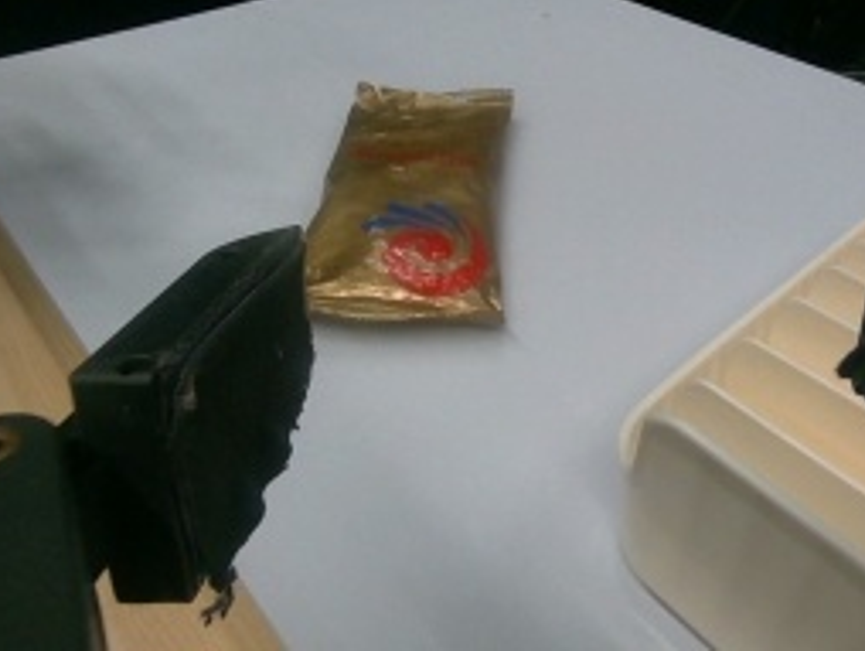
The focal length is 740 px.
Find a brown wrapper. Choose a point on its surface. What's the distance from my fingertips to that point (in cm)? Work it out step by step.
Where the fingertips would meet: pixel (567, 298), depth ≈ 11.2 cm
Brown wrapper: pixel (403, 264), depth ≈ 31.5 cm
Forward = object depth − fingertip depth = 31.5 − 11.2 = 20.3 cm
Right of the fingertips ≈ -5.3 cm
Down from the fingertips ≈ 0.0 cm
Total distance = √(forward² + right² + down²) = √(20.3² + (-5.3)² + 0.0²) = 21.0 cm
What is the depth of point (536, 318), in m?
0.321
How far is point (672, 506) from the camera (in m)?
0.187
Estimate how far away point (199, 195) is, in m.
0.389
